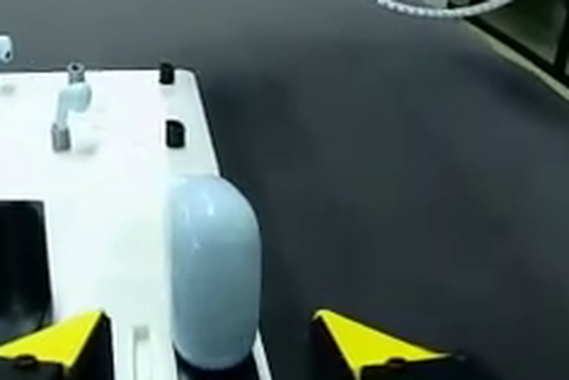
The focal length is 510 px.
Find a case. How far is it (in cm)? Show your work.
Pixel: (216, 265)
Endpoints: (168, 273), (260, 273)
Size in the image = 260 − 168 = 92 px
Real size ≈ 2.1 cm
Distance = focal length × real size / size in the image = 510 × 2.1 / 92 = 11.6 cm
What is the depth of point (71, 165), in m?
0.246
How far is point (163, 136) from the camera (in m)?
0.275
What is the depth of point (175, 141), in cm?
26.3
